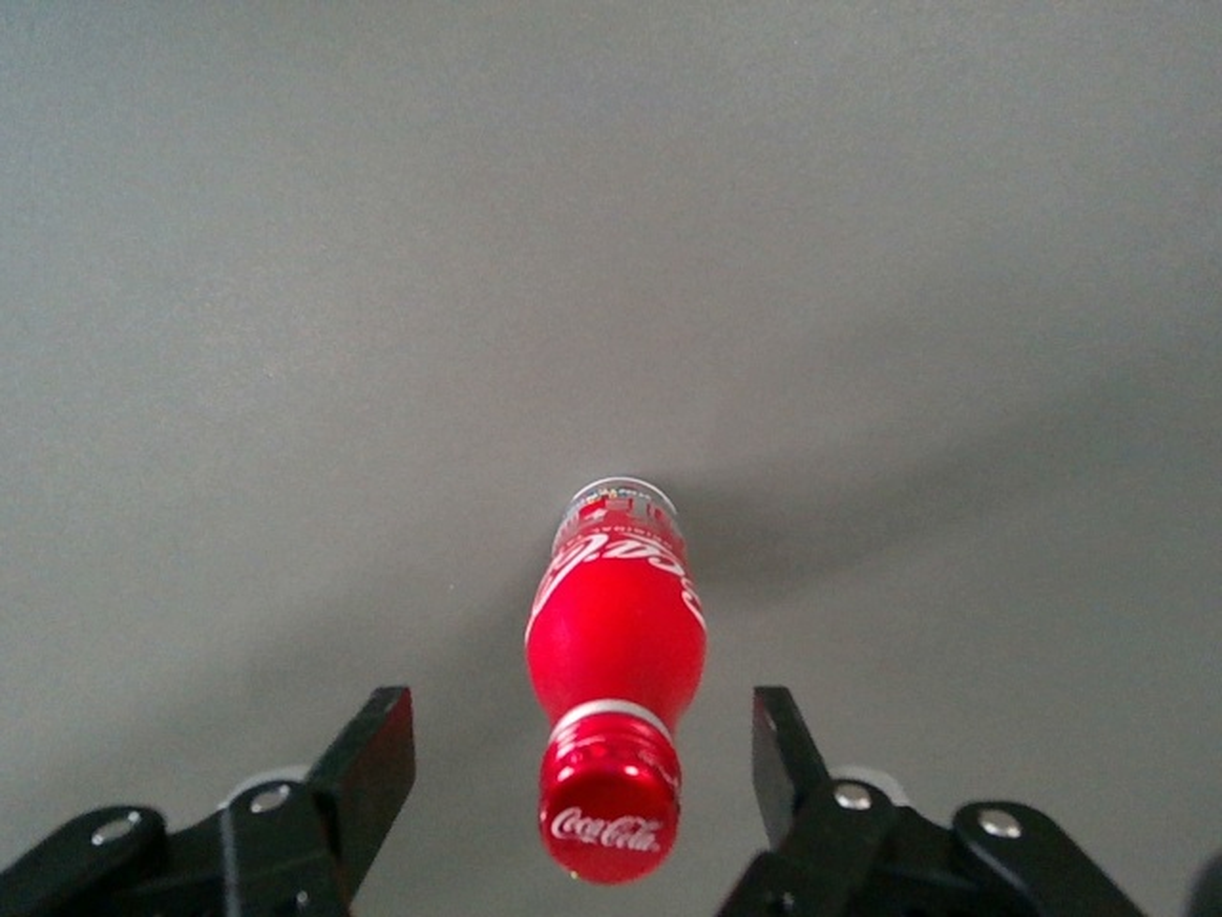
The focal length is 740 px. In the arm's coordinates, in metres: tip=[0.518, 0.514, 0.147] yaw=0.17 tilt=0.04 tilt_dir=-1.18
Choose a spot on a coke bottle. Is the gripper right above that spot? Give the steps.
Coke bottle: at (615, 705)
Going straight down, the gripper lands at: (573, 712)
Error right in the image ≈ 0.009 m
Error up in the image ≈ 0.001 m
Image right, in the arm's axes = (cos(yaw), sin(yaw)) = (cos(0.17), sin(0.17)) = (0.986, 0.169)
Image up, in the arm's axes = (-sin(yaw), cos(yaw)) = (-0.169, 0.986)
Move = error right × image right + error up × image up = 0.009 × (0.986, 0.169) + 0.001 × (-0.169, 0.986) = (0.009, 0.003) m
New position = tip + move = (0.518, 0.514) + (0.009, 0.003) = (0.527, 0.517) m
Distance to move = √(0.009² + 0.003²) = 0.009 m
Lined up (within 0.02 m)? 0.009 < 0.02, so yes
